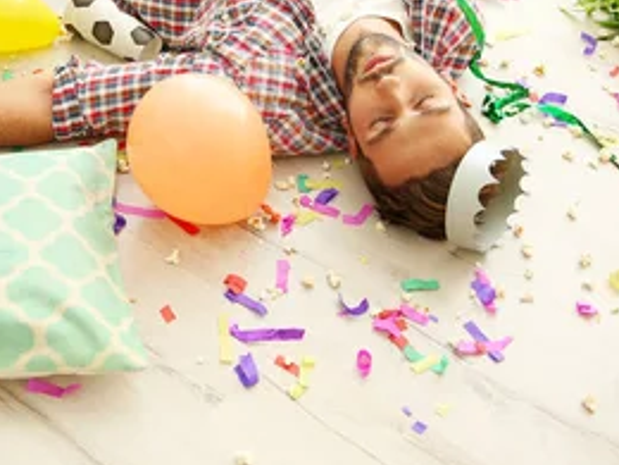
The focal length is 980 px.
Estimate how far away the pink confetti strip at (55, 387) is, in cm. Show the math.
Opposite edges: (25, 384), (77, 390)
Actual span: about 6.7 cm
Span in the image = sqrt((77 - 25)^2 + (390 - 384)^2) = 52 px
Depth = focal length * actual span / span in the image = 980 * 6.7 / 52 = 126.3 cm
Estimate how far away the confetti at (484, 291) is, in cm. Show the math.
Opposite edges: (473, 273), (496, 310)
Actual span: about 6.0 cm
Span in the image = sqrt((496 - 473)^2 + (310 - 273)^2) = 44 px
Depth = focal length * actual span / span in the image = 980 * 6.0 / 44 = 133.6 cm
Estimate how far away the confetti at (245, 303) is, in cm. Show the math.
Opposite edges: (224, 290), (267, 311)
Actual span: about 6.5 cm
Span in the image = sqrt((267 - 224)^2 + (311 - 290)^2) = 48 px
Depth = focal length * actual span / span in the image = 980 * 6.5 / 48 = 132.7 cm
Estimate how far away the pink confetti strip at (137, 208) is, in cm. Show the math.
Opposite edges: (114, 207), (166, 214)
Actual span: about 7.8 cm
Span in the image = sqrt((166 - 114)^2 + (214 - 207)^2) = 52 px
Depth = focal length * actual span / span in the image = 980 * 7.8 / 52 = 147.0 cm
